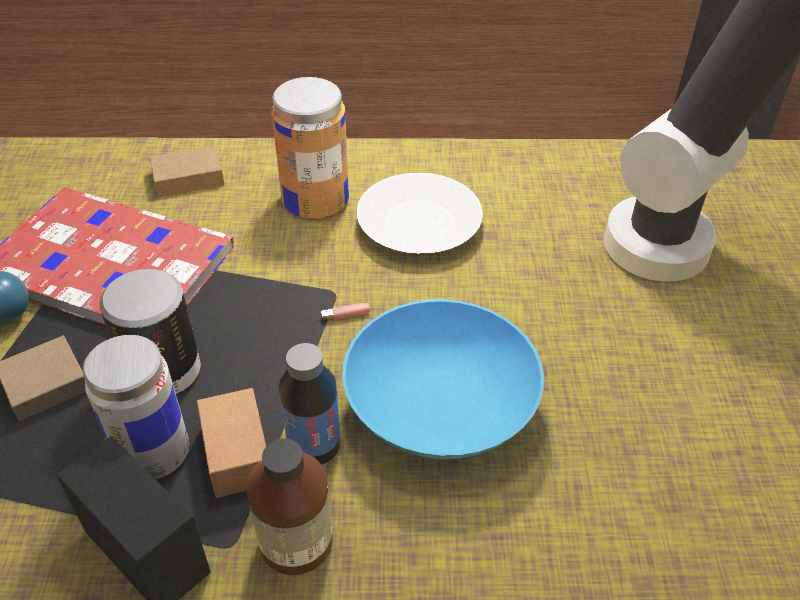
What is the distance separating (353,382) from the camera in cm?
79.4

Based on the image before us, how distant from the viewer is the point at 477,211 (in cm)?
99.4

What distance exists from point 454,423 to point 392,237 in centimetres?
27.2

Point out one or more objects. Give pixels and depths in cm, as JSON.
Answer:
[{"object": "box", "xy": [231, 439], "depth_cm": 74.0}]

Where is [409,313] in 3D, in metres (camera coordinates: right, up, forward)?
(0.010, -0.014, 0.849)

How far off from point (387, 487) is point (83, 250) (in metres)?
0.450

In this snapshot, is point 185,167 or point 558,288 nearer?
point 558,288

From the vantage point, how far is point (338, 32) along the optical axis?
285.7cm

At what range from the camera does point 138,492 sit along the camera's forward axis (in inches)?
25.42

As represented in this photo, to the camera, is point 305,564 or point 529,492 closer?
point 305,564

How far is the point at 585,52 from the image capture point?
2.774 m

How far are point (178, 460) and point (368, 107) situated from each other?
6.314 ft

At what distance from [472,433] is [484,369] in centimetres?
7.6

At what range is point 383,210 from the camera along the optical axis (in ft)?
3.330

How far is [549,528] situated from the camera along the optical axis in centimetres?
72.7

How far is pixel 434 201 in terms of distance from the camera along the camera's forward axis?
1.031 metres

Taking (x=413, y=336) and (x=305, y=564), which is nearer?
(x=305, y=564)

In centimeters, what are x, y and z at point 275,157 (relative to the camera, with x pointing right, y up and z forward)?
(-16.2, 18.5, 110.0)
